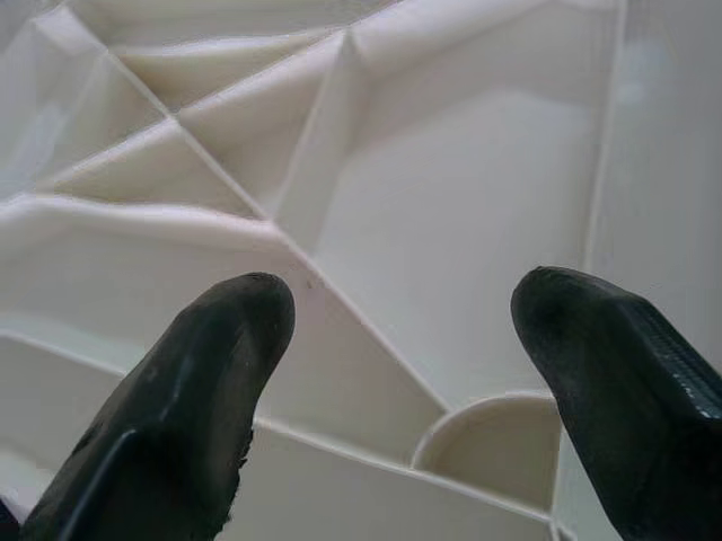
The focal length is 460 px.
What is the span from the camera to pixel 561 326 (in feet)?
0.273

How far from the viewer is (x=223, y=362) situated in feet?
0.217

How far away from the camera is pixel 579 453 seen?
78 millimetres

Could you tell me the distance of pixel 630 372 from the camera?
63 mm

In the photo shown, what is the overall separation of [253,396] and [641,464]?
0.060 metres

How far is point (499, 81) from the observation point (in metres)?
0.160

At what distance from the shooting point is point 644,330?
6.6 cm

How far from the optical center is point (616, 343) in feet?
0.220

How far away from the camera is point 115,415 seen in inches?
2.28

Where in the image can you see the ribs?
(328,169)

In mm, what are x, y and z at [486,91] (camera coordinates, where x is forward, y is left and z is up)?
(161, -43, 64)

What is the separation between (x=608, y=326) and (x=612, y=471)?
2.2 cm

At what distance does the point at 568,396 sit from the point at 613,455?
1.5cm

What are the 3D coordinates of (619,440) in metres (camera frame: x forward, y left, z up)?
(0.066, -0.037, -0.024)

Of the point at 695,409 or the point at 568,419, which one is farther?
the point at 568,419

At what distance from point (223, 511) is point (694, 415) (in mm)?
64
